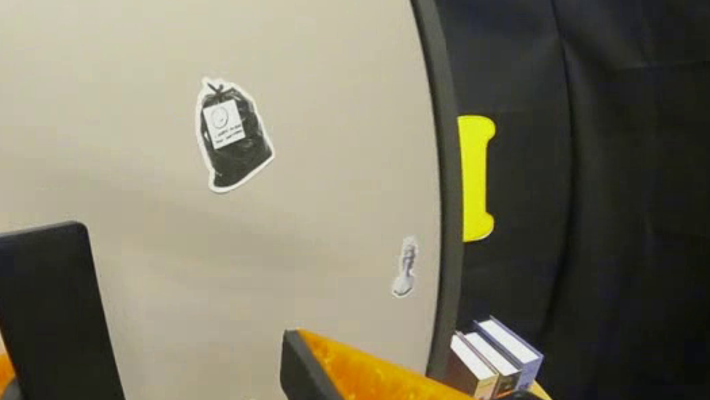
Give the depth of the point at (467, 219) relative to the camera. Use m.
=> 0.881 m.
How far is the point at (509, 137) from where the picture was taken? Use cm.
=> 87.6 cm.
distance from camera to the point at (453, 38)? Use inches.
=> 32.1 in.
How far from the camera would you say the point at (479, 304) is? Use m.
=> 0.927 m.
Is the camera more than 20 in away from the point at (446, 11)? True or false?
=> True.
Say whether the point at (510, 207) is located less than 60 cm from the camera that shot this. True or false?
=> False.
